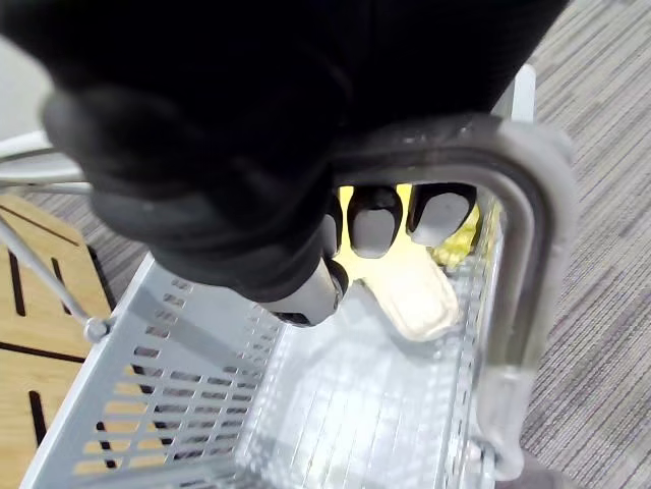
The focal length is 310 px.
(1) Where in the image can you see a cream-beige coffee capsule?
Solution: No cream-beige coffee capsule in view, so I can't say.
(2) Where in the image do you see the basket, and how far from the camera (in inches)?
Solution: (153, 345), 10 in
